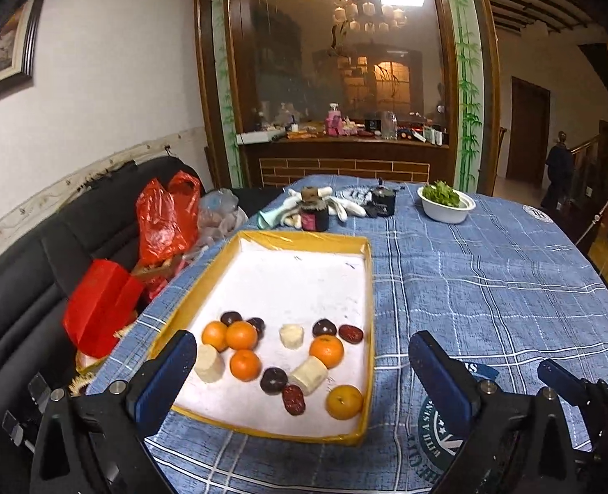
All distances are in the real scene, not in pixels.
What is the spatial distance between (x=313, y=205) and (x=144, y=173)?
109.1 cm

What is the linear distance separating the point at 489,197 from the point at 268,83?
142.3cm

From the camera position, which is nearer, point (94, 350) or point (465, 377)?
point (465, 377)

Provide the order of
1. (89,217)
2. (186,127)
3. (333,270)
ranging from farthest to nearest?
(186,127) → (89,217) → (333,270)

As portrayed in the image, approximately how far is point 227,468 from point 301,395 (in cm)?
10.2

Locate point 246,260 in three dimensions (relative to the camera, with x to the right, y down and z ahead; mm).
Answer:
(-101, 23, 434)

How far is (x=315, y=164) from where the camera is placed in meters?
1.331

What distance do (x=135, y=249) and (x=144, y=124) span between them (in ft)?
2.712

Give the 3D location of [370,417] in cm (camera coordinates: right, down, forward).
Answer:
(6.2, 15.7, 19.0)

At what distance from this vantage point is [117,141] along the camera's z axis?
1038 millimetres

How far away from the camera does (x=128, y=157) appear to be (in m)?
1.138

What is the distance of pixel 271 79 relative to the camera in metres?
1.360

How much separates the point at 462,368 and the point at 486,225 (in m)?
0.591

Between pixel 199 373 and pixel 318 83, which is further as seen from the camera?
pixel 318 83

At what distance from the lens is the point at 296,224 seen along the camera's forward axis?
0.518m

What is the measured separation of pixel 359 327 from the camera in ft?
0.965

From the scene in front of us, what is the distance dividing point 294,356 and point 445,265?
0.960ft

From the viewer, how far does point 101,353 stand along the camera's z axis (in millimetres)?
554

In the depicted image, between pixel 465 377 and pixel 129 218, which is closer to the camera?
pixel 465 377

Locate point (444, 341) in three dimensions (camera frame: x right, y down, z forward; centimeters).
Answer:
(17.1, 11.2, 25.6)

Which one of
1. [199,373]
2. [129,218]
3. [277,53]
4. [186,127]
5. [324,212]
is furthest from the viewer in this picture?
[186,127]

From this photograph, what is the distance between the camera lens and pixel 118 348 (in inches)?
9.52

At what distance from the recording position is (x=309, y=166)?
4.431 feet
